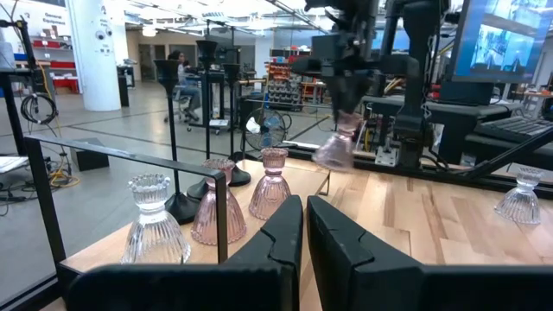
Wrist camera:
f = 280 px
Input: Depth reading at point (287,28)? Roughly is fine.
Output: Approx. 3.8 m
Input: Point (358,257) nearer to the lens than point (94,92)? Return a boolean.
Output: True
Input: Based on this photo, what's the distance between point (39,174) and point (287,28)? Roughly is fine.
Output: Approx. 4.0 m
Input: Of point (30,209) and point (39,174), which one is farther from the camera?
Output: Point (30,209)
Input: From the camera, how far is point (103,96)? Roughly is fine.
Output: Approx. 3.7 m
